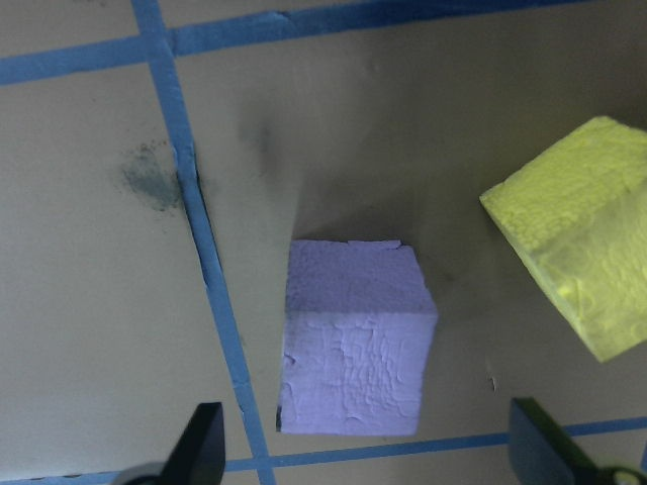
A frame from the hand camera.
Q: Estimate the physical length of the block at (360, 308) from the picture.
A: 0.082 m or so.
Q: Looking at the picture, what's the actual width of the block at (360, 308)?
A: Approximately 0.054 m.
